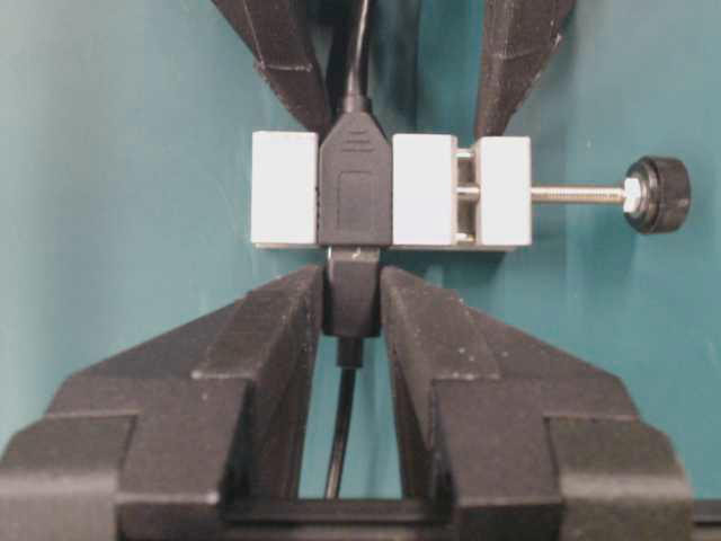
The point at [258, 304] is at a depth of 10.8 cm.
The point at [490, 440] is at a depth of 6.9 cm.
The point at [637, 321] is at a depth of 13.8 cm.
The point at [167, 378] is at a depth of 7.7 cm.
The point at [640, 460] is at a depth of 6.6 cm.
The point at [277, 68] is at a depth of 11.3 cm.
